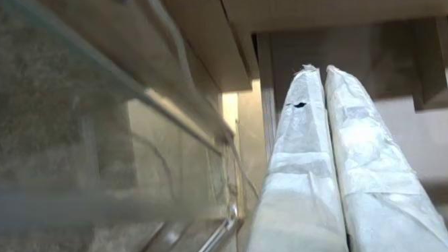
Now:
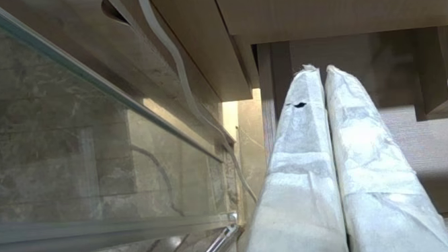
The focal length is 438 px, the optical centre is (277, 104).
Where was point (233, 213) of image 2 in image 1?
[232, 206]
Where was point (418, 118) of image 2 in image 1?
[416, 108]
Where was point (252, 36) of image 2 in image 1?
[252, 24]
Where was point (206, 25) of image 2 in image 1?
[206, 11]
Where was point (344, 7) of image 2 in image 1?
out of view
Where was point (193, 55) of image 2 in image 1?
[193, 44]
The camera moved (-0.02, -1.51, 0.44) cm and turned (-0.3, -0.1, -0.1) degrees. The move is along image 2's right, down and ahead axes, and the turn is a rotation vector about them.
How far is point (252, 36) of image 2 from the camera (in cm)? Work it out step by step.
Same point in image 1: (252, 24)
Lens distortion: small
Corrected for the turn = (252, 24) rotated by (0.3, 0.1, 0.1) degrees = (253, 22)
Shift in y = 22 - 36 = -14 px
Pixels from centre = 22 - 104 = -82 px
Depth = (focal length · move down - pixels from centre · move ahead) / shift = (438 · (-1.51) - (-82) · 0.44) / (-14) = (-661.38 - (-36.08)) / (-14) = -625.3 / (-14) = 44.7 cm
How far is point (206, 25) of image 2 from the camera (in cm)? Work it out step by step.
Same point in image 1: (206, 11)
Lens distortion: small
Corrected for the turn = (206, 11) rotated by (0.3, 0.1, 0.1) degrees = (207, 9)
Shift in y = 9 - 25 = -16 px
Pixels from centre = 9 - 104 = -95 px
Depth = (focal length · move down - pixels from centre · move ahead) / shift = (438 · (-1.51) - (-95) · 0.44) / (-16) = (-661.38 - (-41.8)) / (-16) = -619.58 / (-16) = 38.7 cm
